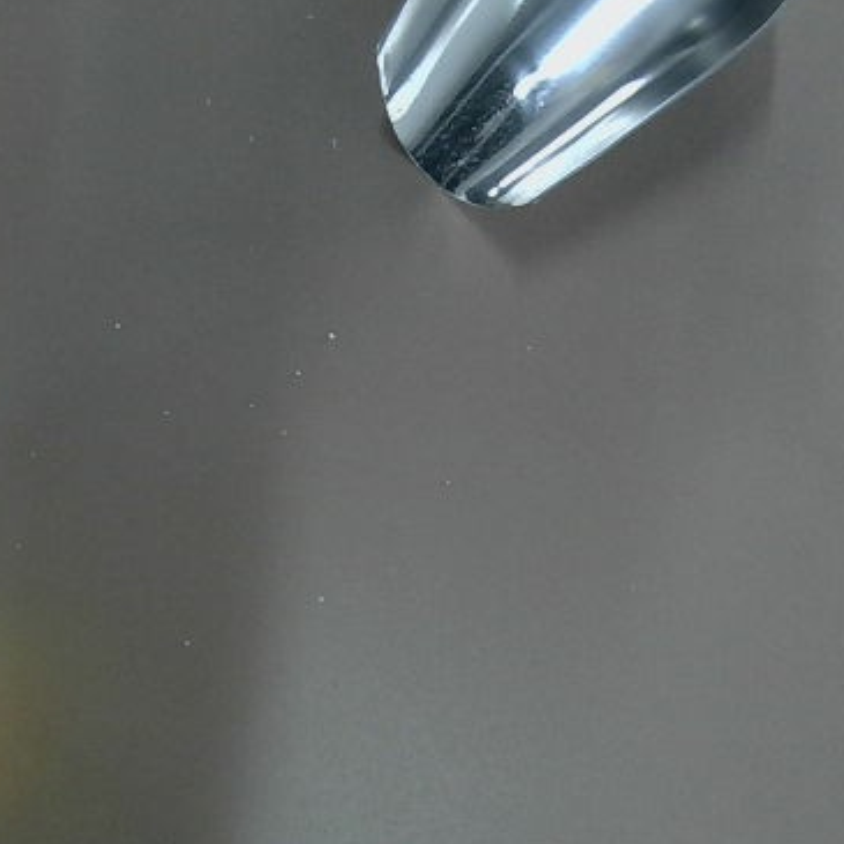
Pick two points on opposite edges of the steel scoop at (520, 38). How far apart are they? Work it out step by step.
Actual span ≈ 11.2 cm
Endpoints: (385, 38), (752, 38)
Span in pixels = 752 − 385 = 367 px
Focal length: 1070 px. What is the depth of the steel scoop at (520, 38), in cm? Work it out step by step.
Distance from the camera = focal length × actual span ÷ span in pixels = 1070 × 11.2 ÷ 367 = 32.7 cm
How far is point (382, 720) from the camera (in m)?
0.353
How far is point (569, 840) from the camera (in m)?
0.353
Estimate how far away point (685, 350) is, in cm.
35.3
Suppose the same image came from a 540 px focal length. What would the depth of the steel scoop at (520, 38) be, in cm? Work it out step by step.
Distance from the camera = focal length × actual span ÷ span in pixels = 540 × 11.2 ÷ 367 = 16.5 cm
